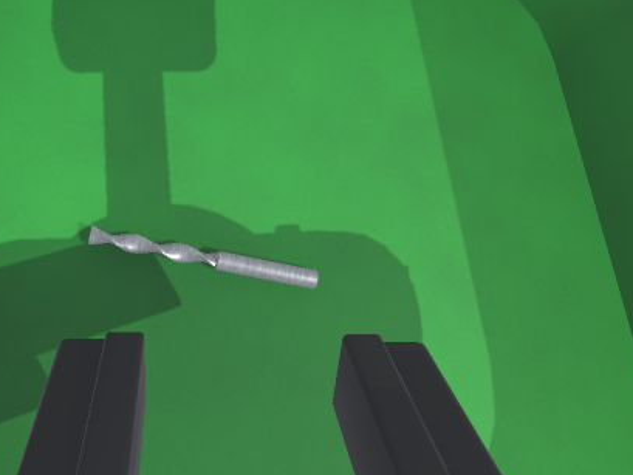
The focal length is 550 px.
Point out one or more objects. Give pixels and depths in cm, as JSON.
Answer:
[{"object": "bin", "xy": [276, 92], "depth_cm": 15.3}]

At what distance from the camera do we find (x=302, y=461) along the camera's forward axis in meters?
0.137

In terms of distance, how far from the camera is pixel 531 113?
0.580 ft

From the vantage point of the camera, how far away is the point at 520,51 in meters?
0.180

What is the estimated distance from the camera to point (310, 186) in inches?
5.93

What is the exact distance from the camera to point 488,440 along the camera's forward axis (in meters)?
0.153

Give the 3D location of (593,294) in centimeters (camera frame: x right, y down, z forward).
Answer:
(7.1, 1.4, 17.1)

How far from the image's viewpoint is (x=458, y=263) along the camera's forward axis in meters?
0.160

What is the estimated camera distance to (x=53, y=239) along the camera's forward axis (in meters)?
0.126

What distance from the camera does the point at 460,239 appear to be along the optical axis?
0.530 ft
